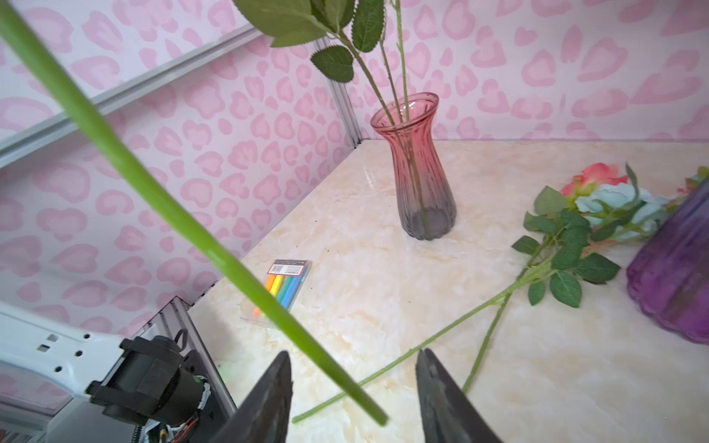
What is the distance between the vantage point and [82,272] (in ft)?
1.681

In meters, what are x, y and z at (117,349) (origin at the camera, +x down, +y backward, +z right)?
(0.148, -0.309, -0.293)

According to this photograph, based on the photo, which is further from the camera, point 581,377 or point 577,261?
point 577,261

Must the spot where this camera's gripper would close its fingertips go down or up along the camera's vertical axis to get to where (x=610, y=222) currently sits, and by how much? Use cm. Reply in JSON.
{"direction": "up", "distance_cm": 5.1}

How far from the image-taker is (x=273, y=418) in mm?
74

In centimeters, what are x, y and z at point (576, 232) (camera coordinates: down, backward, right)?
(1.1, -32.2, 29.1)

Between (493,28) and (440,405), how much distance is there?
0.642 metres

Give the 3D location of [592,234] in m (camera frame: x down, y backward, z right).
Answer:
(0.013, -0.301, 0.292)

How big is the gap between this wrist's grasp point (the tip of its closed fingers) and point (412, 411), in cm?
26.2

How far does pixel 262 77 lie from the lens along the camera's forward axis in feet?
2.222

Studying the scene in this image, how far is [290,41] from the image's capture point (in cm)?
21.1

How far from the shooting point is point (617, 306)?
0.287 meters

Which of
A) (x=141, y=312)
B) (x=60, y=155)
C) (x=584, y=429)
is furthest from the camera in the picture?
(x=141, y=312)

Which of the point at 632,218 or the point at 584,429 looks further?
the point at 632,218

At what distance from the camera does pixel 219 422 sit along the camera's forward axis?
1.180 ft

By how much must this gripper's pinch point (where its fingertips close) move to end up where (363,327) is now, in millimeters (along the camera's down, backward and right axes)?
(103, -293, 18)

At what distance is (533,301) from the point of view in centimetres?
31.4

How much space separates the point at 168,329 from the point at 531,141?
2.941ft

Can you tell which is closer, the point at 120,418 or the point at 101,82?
the point at 120,418

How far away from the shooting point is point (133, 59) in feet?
1.640

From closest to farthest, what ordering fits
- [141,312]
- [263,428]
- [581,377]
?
[263,428]
[581,377]
[141,312]

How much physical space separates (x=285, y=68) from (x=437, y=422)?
826 mm

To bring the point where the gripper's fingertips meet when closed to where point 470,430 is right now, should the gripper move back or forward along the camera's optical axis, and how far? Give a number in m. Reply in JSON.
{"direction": "back", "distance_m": 0.035}

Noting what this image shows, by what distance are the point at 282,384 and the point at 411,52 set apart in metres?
0.724

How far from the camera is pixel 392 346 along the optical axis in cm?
35.0

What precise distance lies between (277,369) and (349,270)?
400 millimetres

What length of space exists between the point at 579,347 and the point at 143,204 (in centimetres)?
79.4
